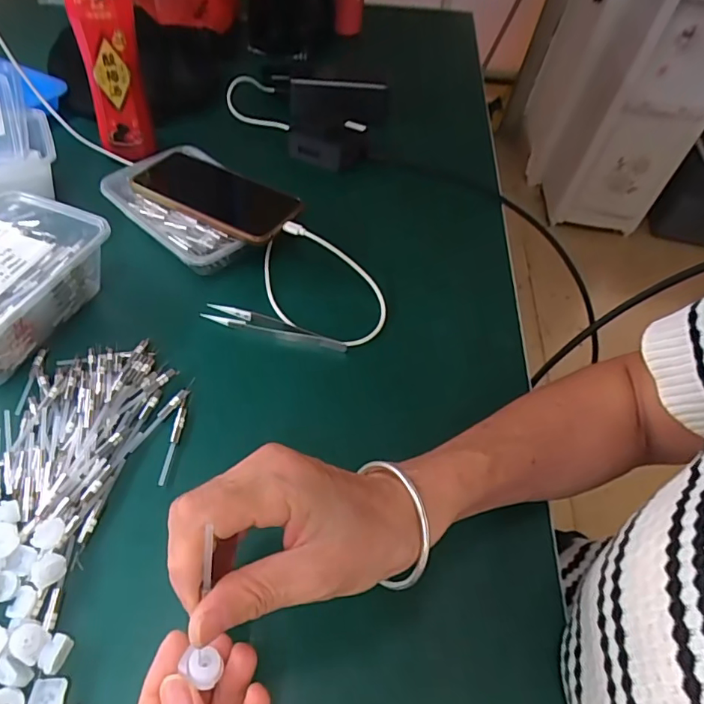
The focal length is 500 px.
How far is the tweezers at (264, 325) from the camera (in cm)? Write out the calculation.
Opposite edges: (202, 313), (345, 351)
Real size across the line of sight ≈ 12.4 cm
Size in the image = sqrt((345 - 202)^2 + (351 - 313)^2) = 148 px
Depth = focal length * real size / size in the image = 500 * 12.4 / 148 = 41.9 cm
